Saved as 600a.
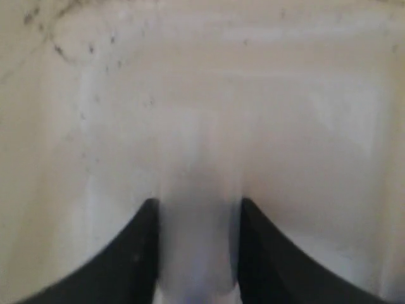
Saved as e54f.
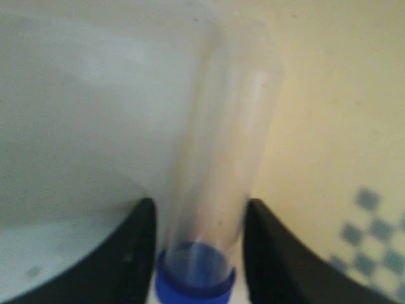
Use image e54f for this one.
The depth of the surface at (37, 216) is 10 cm.
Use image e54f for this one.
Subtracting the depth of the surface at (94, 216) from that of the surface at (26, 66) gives -3 cm.
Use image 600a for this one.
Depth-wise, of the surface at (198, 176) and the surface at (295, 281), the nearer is the surface at (295, 281).
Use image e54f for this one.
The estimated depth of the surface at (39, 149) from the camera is 9 cm.
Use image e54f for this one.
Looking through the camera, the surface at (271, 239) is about 9 cm away.
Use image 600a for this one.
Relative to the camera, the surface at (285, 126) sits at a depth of 10 cm.
